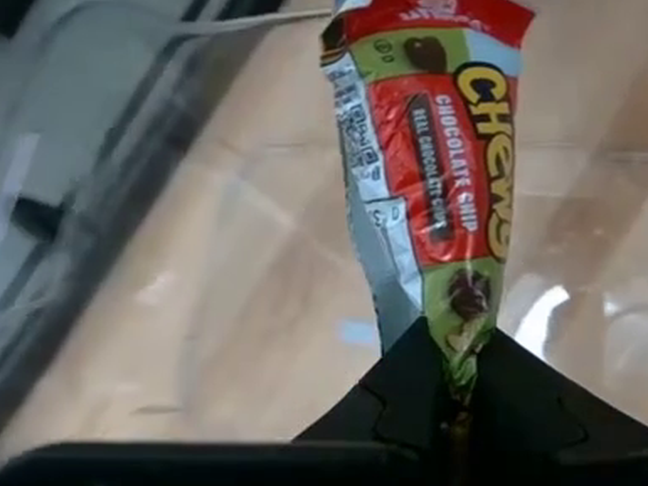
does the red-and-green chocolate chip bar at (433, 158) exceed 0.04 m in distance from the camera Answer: yep
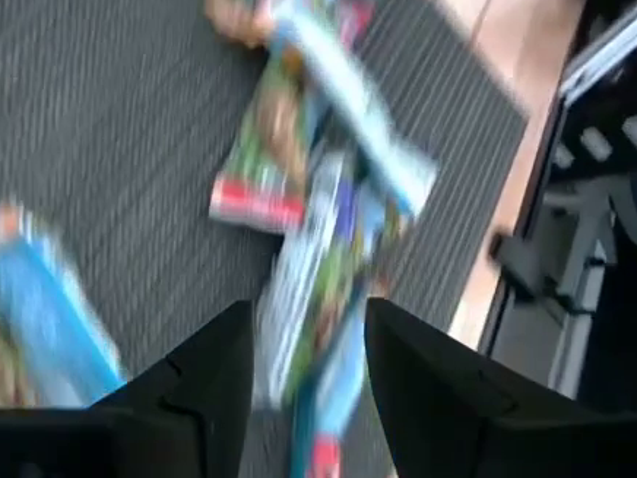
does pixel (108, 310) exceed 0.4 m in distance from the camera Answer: nope
